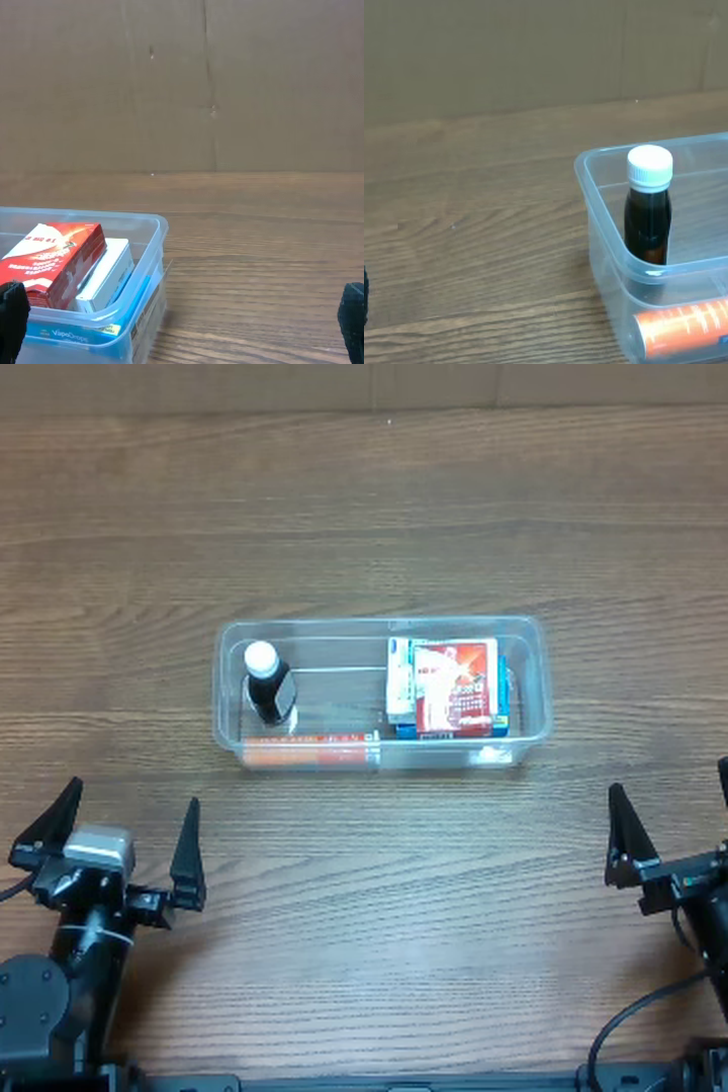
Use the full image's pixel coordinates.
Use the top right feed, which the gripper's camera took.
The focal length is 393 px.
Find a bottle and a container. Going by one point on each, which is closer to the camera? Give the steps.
Bottle: pixel (649, 220), depth ~ 26.1 cm
Container: pixel (603, 220), depth ~ 23.6 cm
Comparison: 23.6 < 26.1
Closer to the camera: container
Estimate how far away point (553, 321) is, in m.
0.28
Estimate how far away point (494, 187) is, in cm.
43.9
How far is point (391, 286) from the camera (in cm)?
31.9
